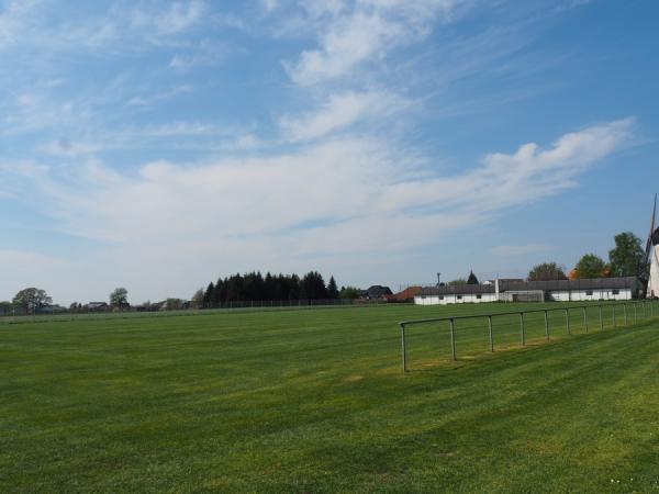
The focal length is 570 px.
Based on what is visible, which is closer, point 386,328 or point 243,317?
point 386,328

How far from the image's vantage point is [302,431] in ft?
27.7

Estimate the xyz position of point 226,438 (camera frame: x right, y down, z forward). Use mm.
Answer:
(-1465, 2735, 8180)

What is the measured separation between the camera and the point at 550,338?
72.3 ft

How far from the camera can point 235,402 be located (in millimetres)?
11008

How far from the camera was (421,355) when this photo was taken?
17.9 meters

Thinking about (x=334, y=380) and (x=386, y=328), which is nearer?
(x=334, y=380)

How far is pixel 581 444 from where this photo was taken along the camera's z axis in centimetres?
744

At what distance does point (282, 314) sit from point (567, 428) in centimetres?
5709

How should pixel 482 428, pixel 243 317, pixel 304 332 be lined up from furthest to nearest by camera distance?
pixel 243 317
pixel 304 332
pixel 482 428

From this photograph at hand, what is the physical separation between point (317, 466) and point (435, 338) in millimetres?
17817

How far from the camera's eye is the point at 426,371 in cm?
1420

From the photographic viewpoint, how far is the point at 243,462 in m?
6.93

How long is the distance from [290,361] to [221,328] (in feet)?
67.2

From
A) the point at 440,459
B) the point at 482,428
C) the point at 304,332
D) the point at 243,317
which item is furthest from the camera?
the point at 243,317

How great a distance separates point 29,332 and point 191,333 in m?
15.2

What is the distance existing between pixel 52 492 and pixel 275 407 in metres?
4.70

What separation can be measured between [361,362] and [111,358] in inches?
364

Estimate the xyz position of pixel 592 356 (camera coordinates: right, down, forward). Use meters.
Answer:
(7.45, 3.09, 16.23)

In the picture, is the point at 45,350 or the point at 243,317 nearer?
the point at 45,350

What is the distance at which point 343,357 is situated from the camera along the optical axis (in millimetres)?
17938

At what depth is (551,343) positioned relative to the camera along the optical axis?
66.4ft

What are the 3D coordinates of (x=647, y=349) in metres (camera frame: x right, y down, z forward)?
(9.71, 3.13, 17.50)
